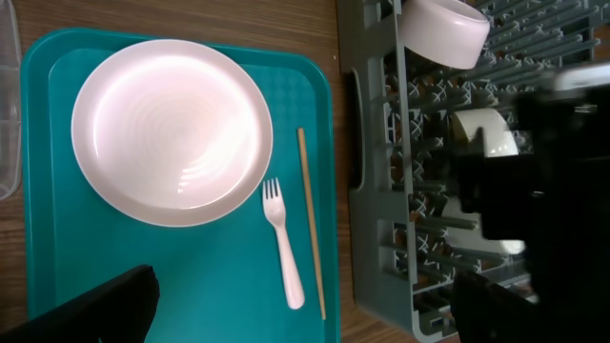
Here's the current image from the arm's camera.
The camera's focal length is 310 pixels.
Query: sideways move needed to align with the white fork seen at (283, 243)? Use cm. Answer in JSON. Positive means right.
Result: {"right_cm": -2.6}
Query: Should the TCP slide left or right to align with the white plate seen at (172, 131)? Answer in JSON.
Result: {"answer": "left"}
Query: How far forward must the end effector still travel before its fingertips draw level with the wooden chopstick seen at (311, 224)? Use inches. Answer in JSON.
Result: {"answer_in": 9.6}
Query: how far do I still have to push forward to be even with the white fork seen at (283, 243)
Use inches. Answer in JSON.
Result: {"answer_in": 8.5}
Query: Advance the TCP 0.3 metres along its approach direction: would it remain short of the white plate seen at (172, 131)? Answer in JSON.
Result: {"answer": false}
